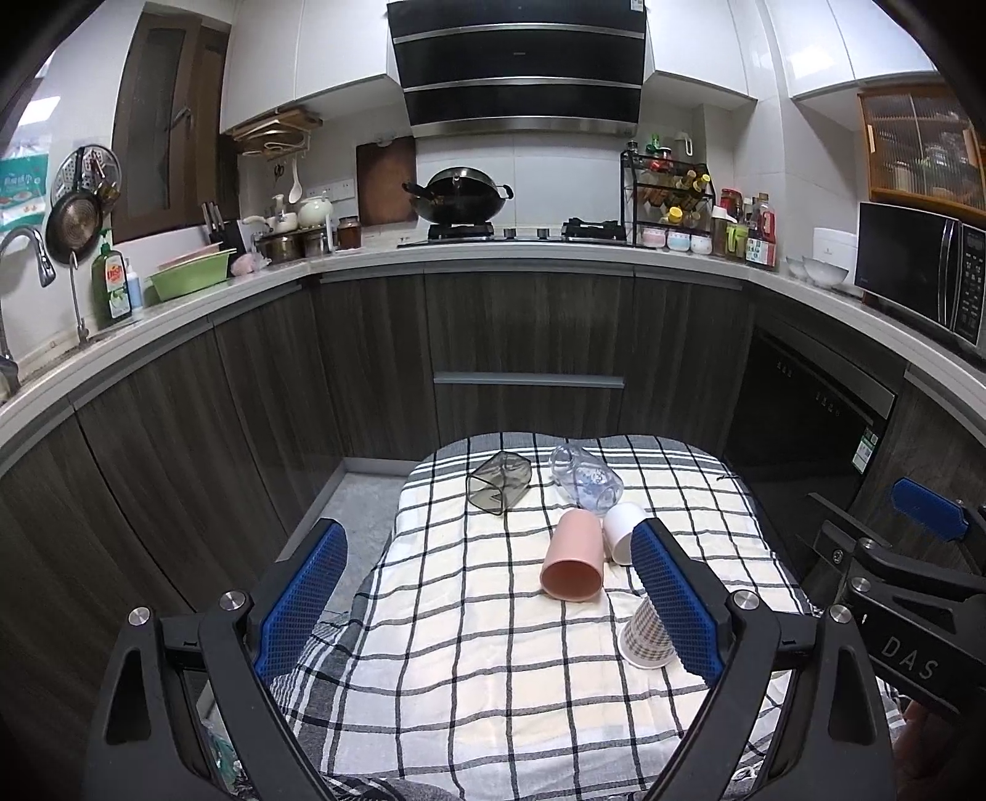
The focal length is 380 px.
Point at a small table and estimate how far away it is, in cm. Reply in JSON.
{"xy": [431, 740], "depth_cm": 25.9}
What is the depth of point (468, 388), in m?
1.198
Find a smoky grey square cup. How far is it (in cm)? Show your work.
Pixel: (499, 481)
Edges: (474, 504), (527, 460)
Apparent size = √((527 - 474)² + (504 - 460)²) = 69 px
True size ≈ 11.1 cm
Distance = focal length · true size / apparent size = 380 · 11.1 / 69 = 61.1 cm
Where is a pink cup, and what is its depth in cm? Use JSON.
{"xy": [572, 564], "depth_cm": 42.7}
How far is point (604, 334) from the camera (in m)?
1.064
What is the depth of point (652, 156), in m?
1.069
